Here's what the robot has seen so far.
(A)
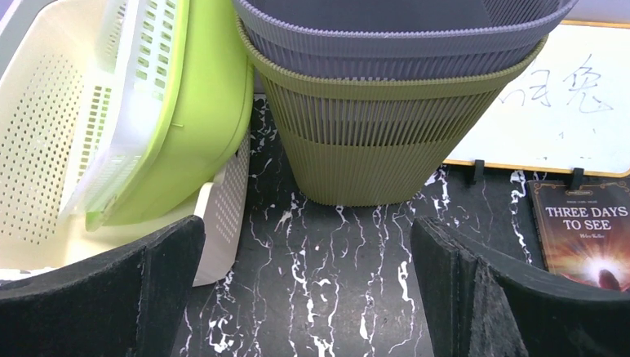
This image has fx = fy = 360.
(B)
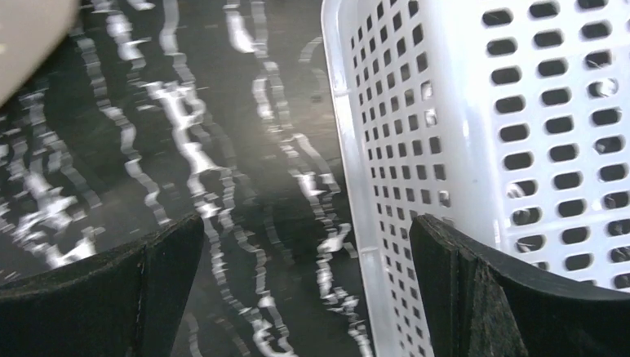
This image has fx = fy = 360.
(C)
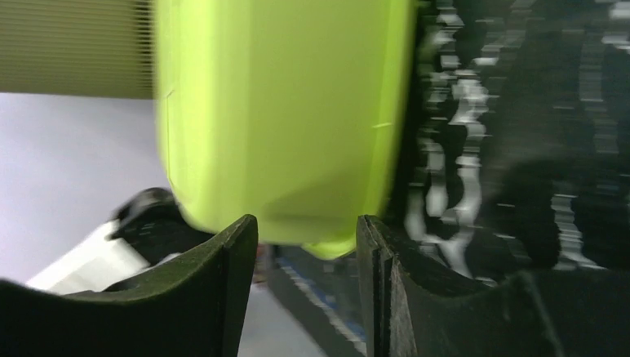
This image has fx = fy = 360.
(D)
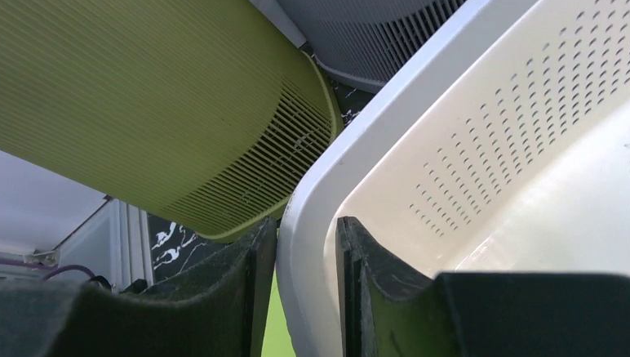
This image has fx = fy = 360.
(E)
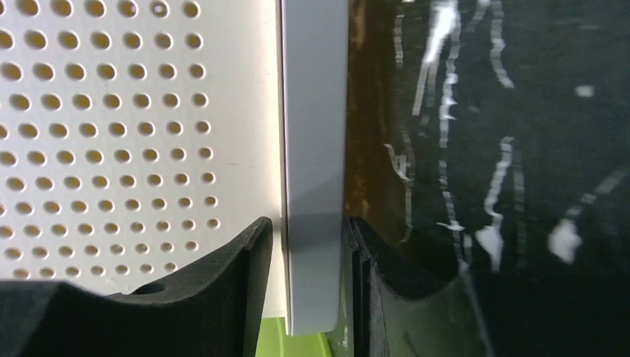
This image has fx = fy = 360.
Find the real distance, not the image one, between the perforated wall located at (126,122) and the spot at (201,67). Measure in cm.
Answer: 3.7
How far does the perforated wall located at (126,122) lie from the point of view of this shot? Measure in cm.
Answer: 13.9
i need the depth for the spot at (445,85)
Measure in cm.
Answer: 9.9
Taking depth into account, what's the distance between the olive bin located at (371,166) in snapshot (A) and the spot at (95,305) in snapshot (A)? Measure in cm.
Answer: 32.3
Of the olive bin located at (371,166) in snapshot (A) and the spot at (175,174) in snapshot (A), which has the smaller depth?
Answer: spot at (175,174) in snapshot (A)
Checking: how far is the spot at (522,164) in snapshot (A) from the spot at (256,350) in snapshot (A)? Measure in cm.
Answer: 45.4
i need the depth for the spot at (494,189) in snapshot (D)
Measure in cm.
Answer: 21.4
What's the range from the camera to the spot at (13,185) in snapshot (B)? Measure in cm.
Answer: 22.9
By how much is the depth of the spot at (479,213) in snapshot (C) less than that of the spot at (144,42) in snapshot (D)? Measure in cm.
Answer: 10.0
